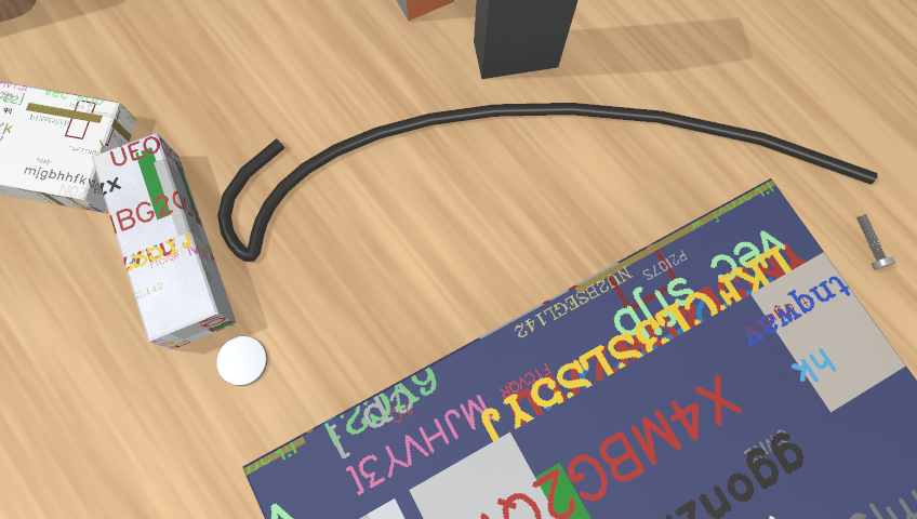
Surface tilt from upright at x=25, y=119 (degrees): 90
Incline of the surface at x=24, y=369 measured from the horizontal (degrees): 0
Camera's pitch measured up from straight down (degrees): 16
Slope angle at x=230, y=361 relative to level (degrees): 0
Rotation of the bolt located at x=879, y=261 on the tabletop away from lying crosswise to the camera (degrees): 75
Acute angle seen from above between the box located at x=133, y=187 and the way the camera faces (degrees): 27
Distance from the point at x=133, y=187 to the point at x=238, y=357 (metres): 0.072
